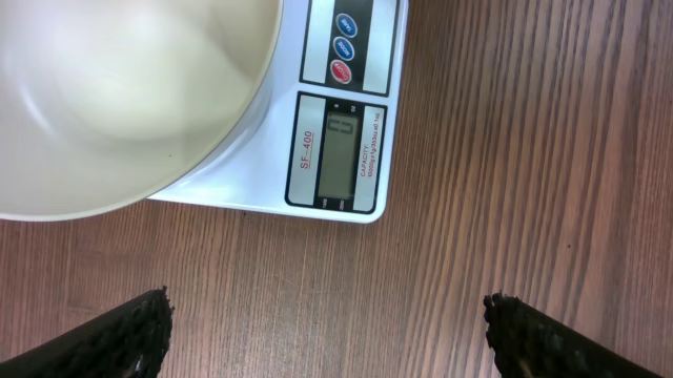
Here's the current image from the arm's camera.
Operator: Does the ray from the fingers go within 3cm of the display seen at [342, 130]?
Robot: yes
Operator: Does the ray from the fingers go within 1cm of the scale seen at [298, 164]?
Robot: no
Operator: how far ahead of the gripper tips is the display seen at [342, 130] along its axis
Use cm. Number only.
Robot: 12.9
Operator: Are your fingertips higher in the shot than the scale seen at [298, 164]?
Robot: no
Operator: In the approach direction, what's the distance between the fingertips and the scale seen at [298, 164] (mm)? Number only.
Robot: 117
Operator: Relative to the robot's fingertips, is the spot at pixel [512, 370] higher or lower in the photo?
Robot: lower
